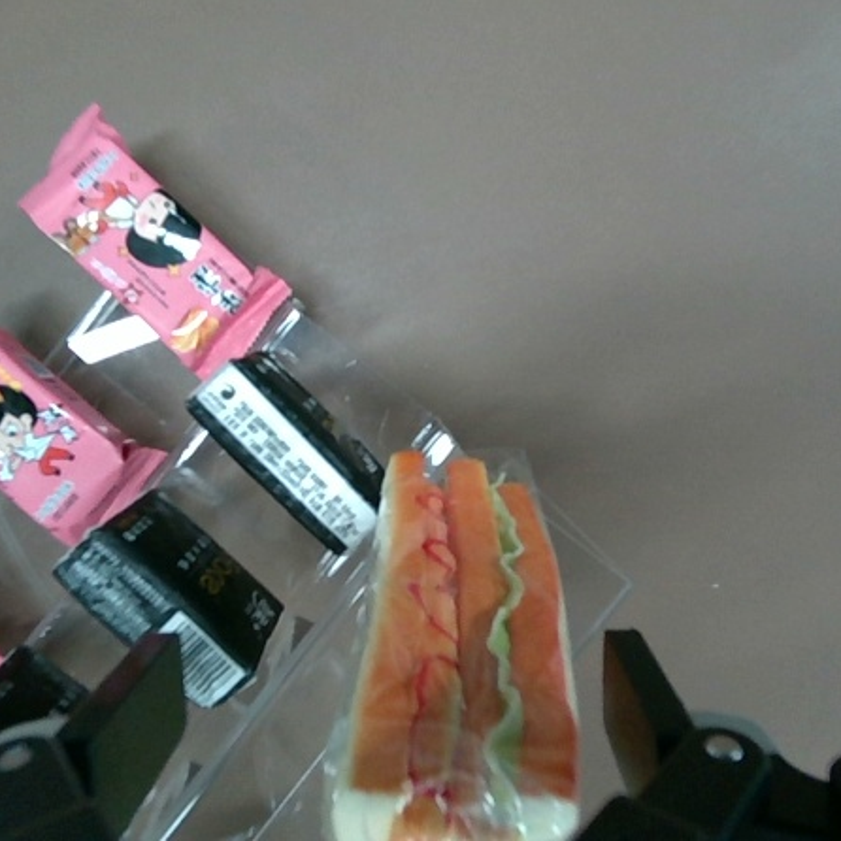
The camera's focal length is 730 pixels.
is a 2 cm opening between the fingers too small for the small black packet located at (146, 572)?
yes
With the long striped sandwich as the goal, is the required motion of the small black packet to the left or to the right in the image?
right
If the long striped sandwich is the reference, is the small black packet closer to the camera or farther away?
farther
